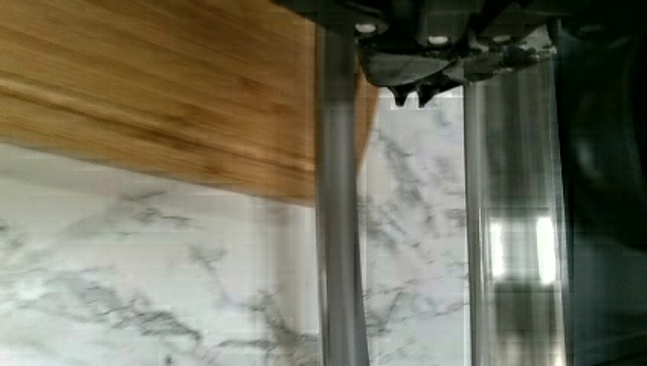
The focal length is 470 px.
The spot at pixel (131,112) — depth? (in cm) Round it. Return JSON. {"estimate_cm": 20}
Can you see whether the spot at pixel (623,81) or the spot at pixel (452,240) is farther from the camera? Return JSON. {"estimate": "spot at pixel (452,240)"}
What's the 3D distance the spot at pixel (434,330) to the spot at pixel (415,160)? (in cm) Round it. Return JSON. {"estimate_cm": 11}
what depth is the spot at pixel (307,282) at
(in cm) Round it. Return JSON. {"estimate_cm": 26}
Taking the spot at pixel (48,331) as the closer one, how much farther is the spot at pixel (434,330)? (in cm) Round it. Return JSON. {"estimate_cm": 11}
